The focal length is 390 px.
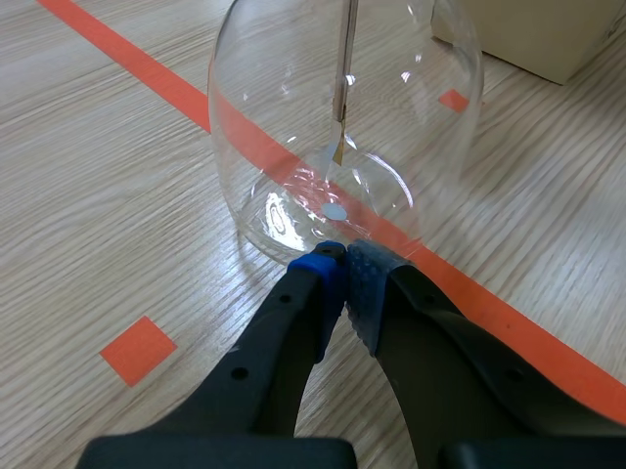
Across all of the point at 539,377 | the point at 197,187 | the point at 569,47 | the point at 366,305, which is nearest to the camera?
the point at 539,377

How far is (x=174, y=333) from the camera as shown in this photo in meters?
0.139

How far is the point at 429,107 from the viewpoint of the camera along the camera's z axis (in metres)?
0.217

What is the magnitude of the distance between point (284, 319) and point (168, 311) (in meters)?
0.079

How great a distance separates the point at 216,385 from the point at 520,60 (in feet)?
0.869

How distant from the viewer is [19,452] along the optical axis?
11.6cm

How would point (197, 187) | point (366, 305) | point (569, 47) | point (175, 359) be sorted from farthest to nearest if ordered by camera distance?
point (569, 47) > point (197, 187) > point (175, 359) > point (366, 305)

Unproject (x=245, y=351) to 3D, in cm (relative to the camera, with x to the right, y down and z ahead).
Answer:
(-1.3, 2.1, 7.3)

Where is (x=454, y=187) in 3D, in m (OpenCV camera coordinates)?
(0.065, -0.026, 0.182)

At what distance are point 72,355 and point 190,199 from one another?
0.256 ft

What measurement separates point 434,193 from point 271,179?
0.248ft

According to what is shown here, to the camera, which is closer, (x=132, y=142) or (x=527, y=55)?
(x=132, y=142)

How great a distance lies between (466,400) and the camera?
7.1 centimetres

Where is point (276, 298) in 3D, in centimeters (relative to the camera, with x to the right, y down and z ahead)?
(-1.0, 1.3, 9.1)

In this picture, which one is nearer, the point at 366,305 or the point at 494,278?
the point at 366,305

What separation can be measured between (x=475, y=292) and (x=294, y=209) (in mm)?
79

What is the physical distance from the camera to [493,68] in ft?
0.793

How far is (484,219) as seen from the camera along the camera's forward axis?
0.559 feet

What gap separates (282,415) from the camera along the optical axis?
0.239ft

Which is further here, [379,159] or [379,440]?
[379,159]

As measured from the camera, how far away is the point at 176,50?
253 millimetres

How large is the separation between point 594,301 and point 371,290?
0.101 metres

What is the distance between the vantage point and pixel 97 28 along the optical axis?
0.887 feet
